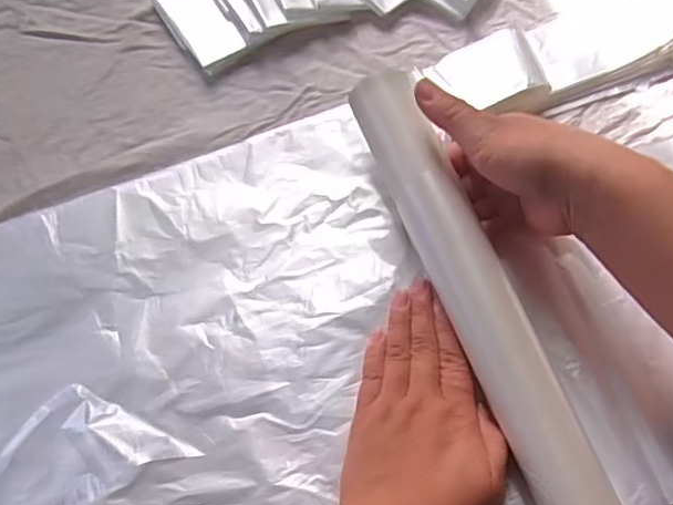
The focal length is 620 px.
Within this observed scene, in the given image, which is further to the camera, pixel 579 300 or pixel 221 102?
pixel 221 102

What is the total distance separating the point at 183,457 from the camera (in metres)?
0.340

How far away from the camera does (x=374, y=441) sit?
31.7cm

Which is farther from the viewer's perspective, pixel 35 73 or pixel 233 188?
pixel 35 73

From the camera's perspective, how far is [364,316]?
37.1 centimetres

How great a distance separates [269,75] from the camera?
1.513 ft

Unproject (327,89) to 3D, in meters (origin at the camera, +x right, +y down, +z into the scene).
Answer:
(-0.004, -0.111, 0.449)

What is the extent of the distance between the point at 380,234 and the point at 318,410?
11.5cm

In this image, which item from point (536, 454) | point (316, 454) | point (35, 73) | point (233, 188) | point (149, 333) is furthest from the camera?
point (35, 73)

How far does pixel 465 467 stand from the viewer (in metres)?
0.297

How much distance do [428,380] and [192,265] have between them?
0.161 m

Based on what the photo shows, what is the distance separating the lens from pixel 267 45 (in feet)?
1.533

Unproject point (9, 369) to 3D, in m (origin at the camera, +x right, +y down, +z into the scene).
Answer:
(-0.182, 0.068, 0.380)

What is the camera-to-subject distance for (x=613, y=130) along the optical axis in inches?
16.24

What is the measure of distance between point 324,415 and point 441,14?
0.300 meters

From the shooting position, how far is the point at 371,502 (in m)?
0.292

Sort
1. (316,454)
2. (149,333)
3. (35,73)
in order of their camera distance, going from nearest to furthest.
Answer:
(316,454)
(149,333)
(35,73)

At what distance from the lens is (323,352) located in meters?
0.364

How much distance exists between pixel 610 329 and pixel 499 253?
8.1 centimetres

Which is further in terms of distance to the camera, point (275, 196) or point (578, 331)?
point (275, 196)

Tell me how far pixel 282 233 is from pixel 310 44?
0.496ft

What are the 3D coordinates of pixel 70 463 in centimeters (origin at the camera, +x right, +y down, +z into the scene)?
(-14.0, 11.4, 34.8)

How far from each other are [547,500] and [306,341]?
0.528 feet
